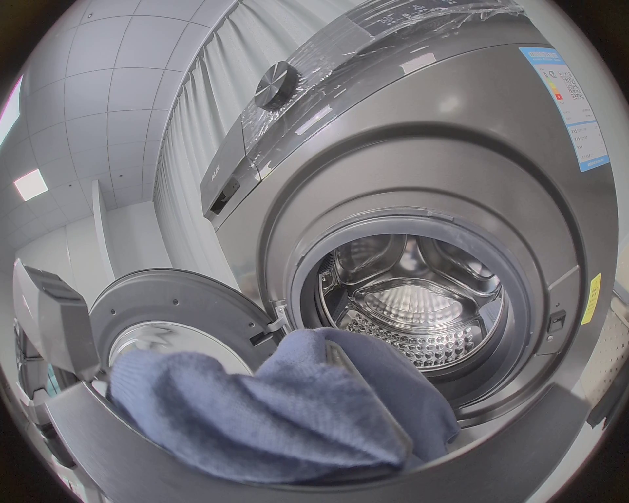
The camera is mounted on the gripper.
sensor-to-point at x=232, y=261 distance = 12.9in
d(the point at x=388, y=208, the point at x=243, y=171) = 7.5in
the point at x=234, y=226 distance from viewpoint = 11.0in
